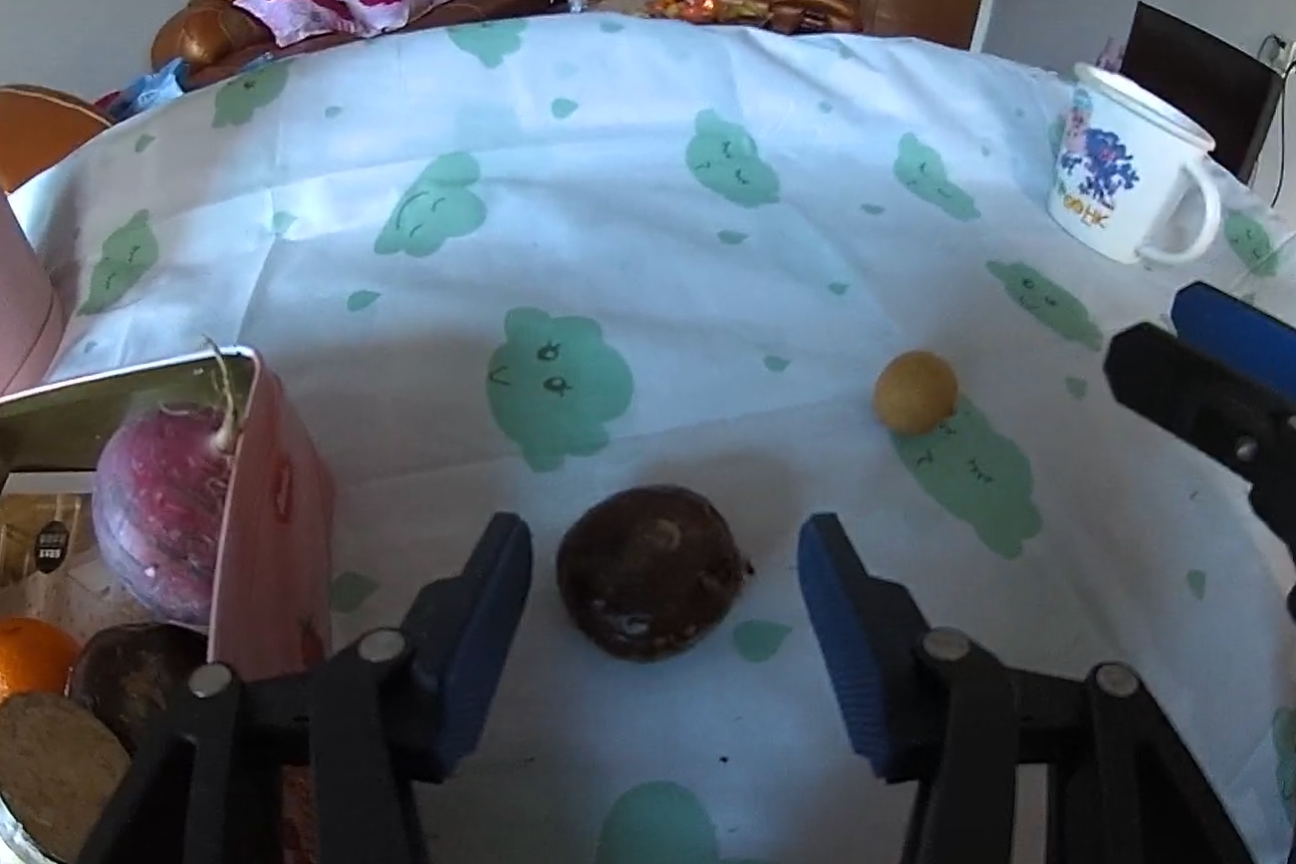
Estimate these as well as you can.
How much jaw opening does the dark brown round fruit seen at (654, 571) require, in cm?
About 3.8cm
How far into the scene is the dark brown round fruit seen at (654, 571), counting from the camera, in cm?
About 12.0cm
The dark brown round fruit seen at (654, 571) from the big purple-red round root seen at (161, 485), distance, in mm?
About 106mm
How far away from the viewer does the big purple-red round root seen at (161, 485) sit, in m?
About 0.091m
